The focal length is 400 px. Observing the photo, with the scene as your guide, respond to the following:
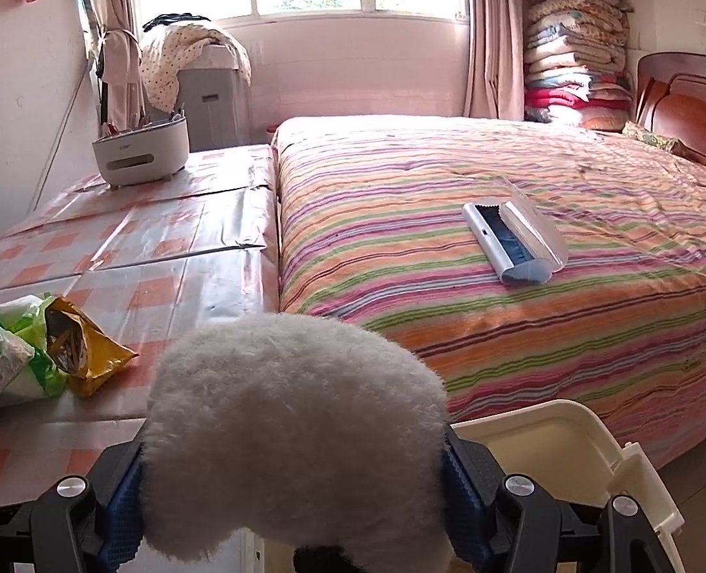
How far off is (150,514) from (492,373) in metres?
0.277

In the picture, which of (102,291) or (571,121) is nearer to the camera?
(102,291)

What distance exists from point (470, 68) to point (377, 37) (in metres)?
0.666

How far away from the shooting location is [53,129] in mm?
1000

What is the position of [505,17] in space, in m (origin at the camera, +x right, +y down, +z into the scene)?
(1.107, -1.815, 2.109)

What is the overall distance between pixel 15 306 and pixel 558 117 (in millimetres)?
2677

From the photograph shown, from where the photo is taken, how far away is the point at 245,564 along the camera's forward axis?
0.449 ft

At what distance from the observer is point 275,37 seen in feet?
7.289

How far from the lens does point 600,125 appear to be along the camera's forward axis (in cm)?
190.1

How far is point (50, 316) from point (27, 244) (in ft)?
1.513

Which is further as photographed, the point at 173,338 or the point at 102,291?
the point at 102,291

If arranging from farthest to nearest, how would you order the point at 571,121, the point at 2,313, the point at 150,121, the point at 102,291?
the point at 571,121
the point at 150,121
the point at 102,291
the point at 2,313

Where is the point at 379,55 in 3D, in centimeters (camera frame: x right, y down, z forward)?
(23.1, -158.3, 240.3)

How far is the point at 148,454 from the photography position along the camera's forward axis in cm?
7.9

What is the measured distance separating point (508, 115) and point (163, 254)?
260.6cm

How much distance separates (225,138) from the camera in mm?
1968

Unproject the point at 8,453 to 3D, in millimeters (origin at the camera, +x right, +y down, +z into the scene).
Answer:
(-227, 112, 173)

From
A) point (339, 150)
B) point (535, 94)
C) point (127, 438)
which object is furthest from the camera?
point (535, 94)

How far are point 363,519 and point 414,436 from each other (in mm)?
24

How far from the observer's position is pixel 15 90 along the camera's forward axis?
75.5 cm

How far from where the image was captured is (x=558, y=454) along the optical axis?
22.0 cm

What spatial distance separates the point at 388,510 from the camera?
84mm
